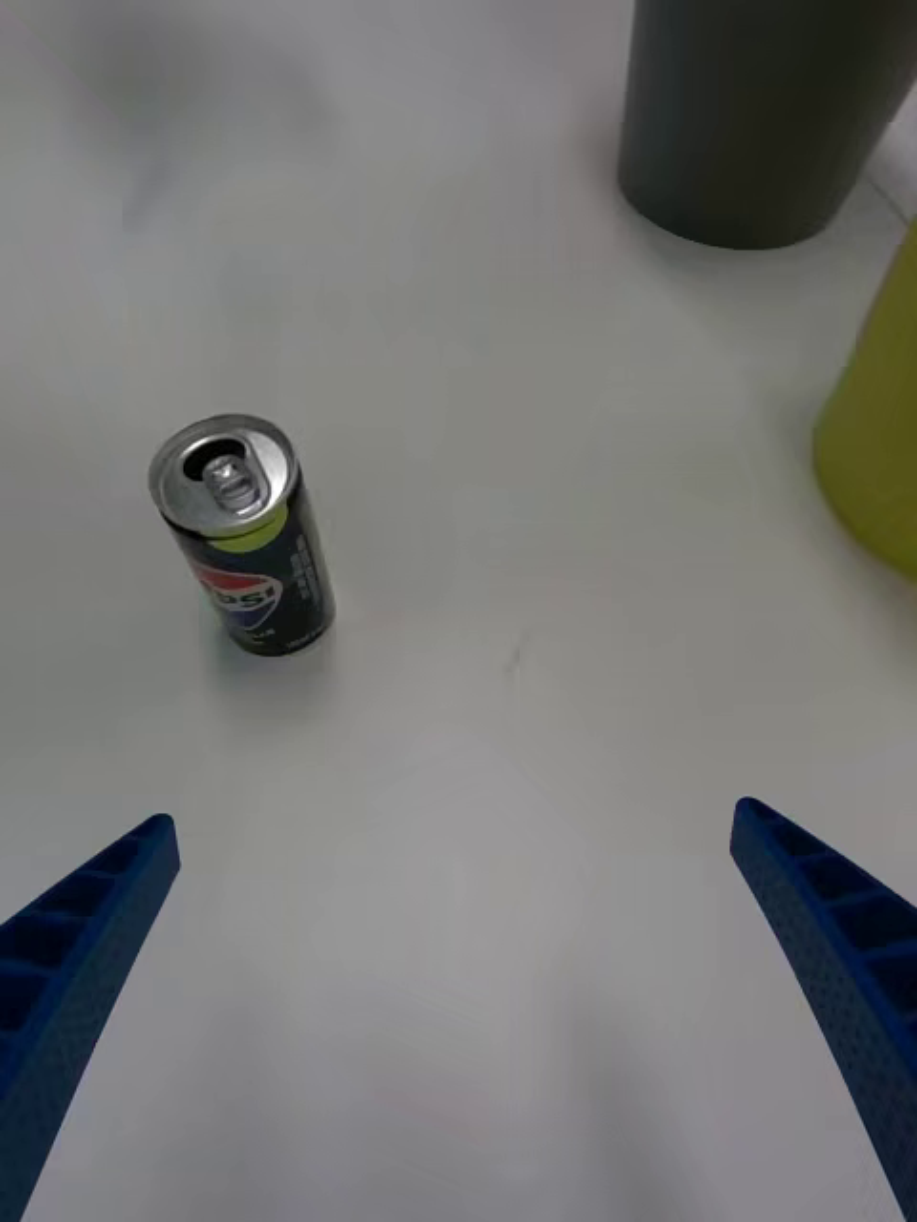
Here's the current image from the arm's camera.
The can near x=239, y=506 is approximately 5 cm in width.
